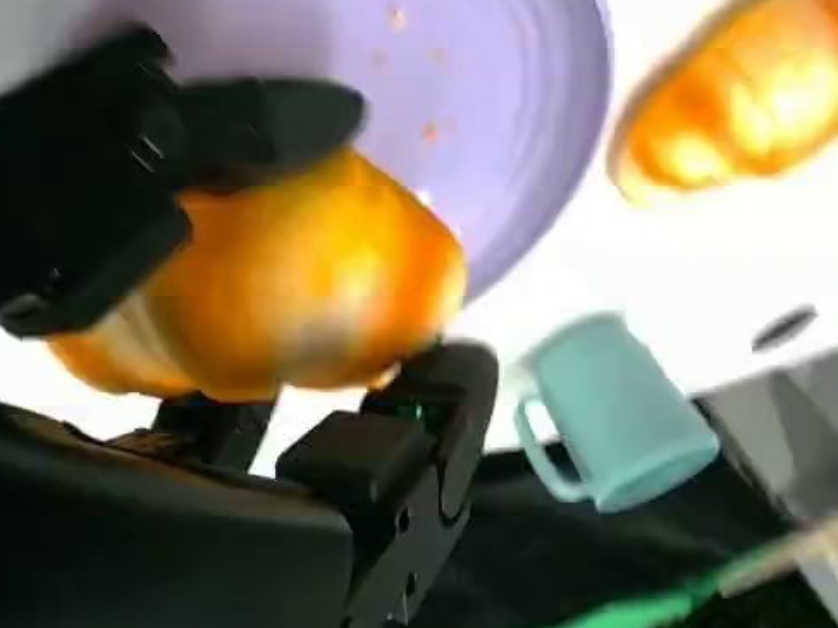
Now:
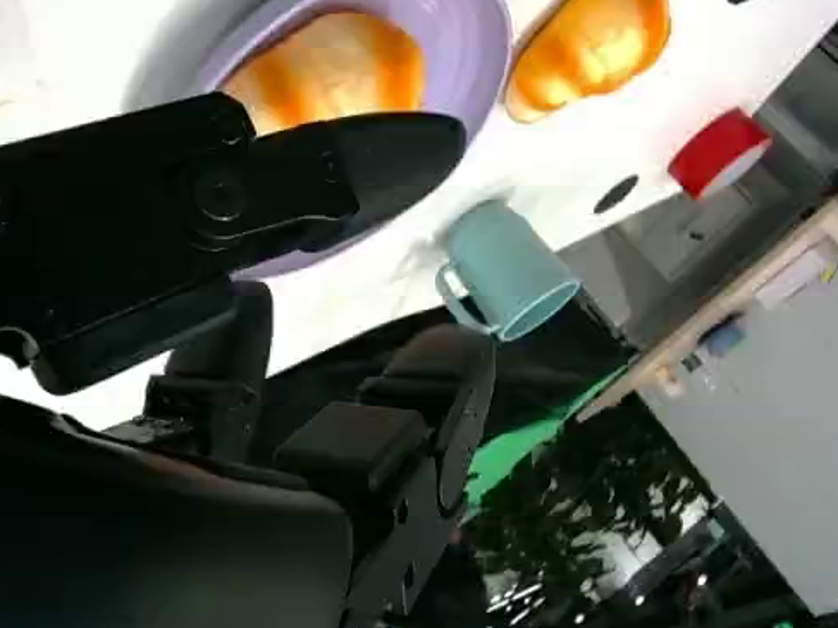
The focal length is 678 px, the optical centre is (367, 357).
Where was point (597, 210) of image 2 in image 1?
[756, 348]
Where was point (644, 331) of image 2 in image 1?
[812, 499]
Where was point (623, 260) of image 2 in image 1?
[790, 412]
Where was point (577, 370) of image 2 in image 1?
[719, 537]
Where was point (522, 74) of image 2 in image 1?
[641, 135]
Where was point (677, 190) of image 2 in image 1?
out of view
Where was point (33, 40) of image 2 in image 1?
out of view
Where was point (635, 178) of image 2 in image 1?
[811, 311]
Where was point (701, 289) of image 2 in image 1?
out of view
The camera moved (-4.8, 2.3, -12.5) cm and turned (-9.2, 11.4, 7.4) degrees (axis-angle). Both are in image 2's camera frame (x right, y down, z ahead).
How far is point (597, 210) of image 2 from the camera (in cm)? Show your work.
In image 1: (756, 348)
Lens distortion: small
Corrected for the turn = (756, 348) rotated by (9.2, -11.4, -7.4) degrees = (588, 205)
Shift in x = 588 − 597 = -9 px, too small to triangulate
Depth by eye ≈ 72.3 cm
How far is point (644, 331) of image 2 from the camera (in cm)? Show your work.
In image 1: (812, 499)
Lens distortion: small
Corrected for the turn = (812, 499) rotated by (9.2, -11.4, -7.4) degrees = (641, 336)
Shift in y = 336 − 331 = 5 px, too small to triangulate
Depth by eye ≈ 207.1 cm
